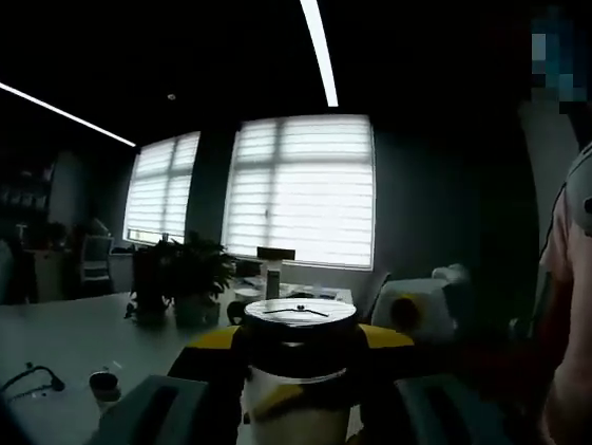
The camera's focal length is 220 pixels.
the point at (x=324, y=261) z distance from camera: 2.31 m
the point at (x=303, y=206) distance to camera: 2.43 m
distance from camera to the point at (x=359, y=267): 2.18 m
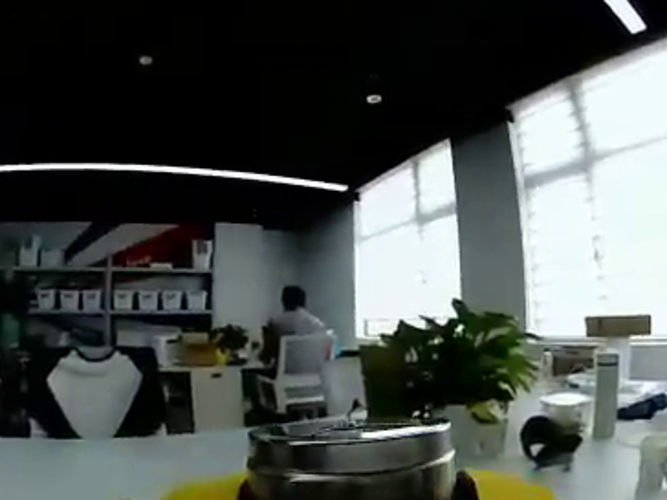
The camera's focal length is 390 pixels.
the point at (x=634, y=226) z distance from camera: 1.73 m
the point at (x=121, y=488) distance to camera: 0.56 m
distance from camera to the point at (x=125, y=259): 4.63 m
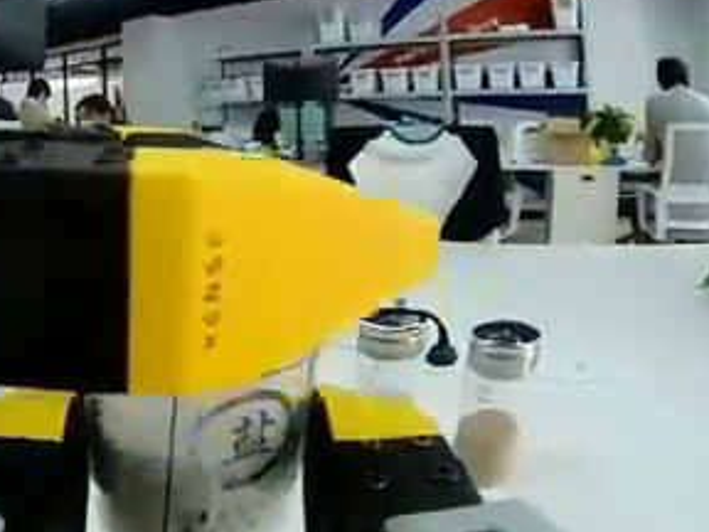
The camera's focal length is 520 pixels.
the point at (x=370, y=119) z distance from camera: 5.13 m
the point at (x=478, y=181) distance to camera: 1.22 m
distance from camera to the point at (x=441, y=269): 0.95 m
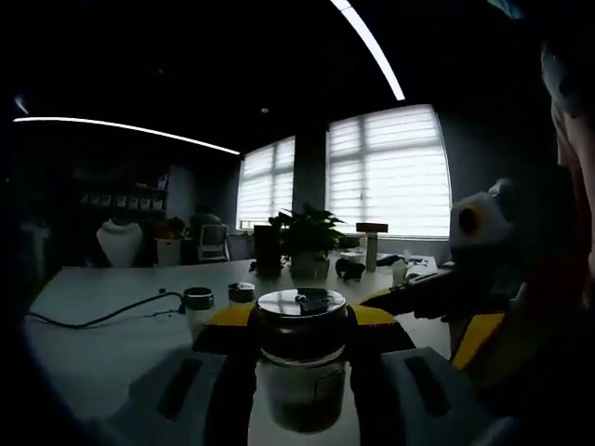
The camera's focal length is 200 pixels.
the point at (x=183, y=166) z distance from camera: 4.29 m
the point at (x=327, y=186) distance to camera: 2.81 m
distance from camera to the point at (x=383, y=153): 2.31 m
